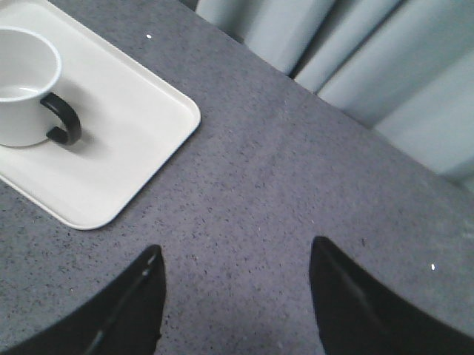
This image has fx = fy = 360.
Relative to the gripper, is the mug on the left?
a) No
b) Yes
b

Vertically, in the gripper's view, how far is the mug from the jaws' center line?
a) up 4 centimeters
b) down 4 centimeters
a

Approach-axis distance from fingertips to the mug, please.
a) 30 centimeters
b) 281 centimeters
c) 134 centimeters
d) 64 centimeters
a

